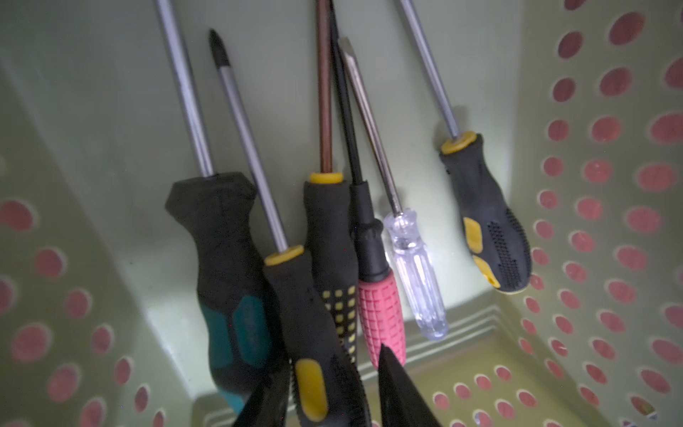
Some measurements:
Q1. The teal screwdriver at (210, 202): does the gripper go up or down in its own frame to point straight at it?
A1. up

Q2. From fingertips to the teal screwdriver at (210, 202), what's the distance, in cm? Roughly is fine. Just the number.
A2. 7

